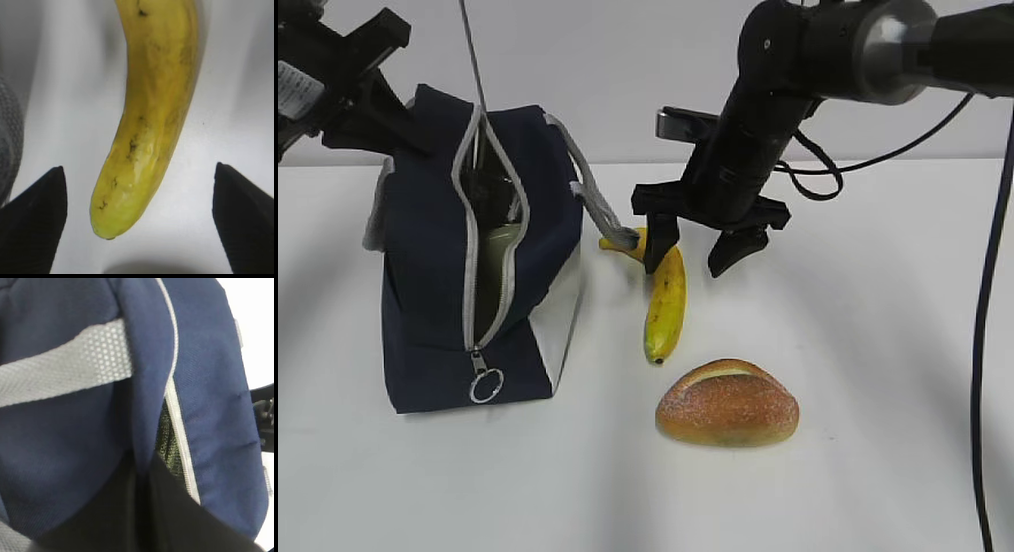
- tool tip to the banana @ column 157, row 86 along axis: 3.9 centimetres
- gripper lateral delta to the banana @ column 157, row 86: 1.1 centimetres to the right
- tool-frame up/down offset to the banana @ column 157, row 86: 3.3 centimetres up
